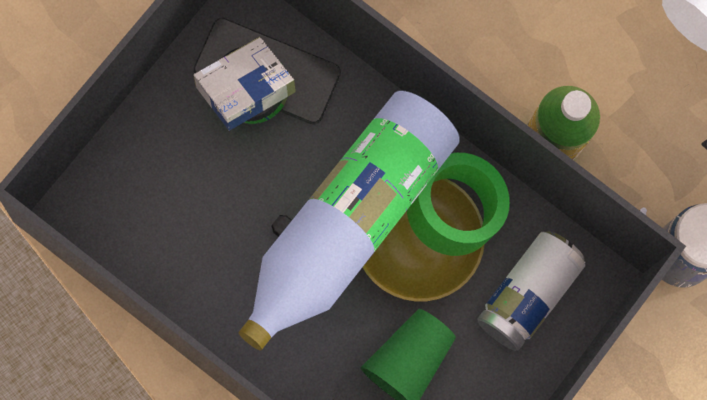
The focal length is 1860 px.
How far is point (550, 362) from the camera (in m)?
2.082
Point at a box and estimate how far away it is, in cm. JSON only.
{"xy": [244, 83], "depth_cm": 202.8}
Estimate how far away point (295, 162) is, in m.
2.111
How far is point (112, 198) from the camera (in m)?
2.091
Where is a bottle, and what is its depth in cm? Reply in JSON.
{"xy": [567, 119], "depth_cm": 199.1}
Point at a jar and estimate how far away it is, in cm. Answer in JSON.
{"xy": [531, 290], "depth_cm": 203.4}
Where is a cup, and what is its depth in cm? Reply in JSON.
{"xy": [410, 357], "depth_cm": 200.0}
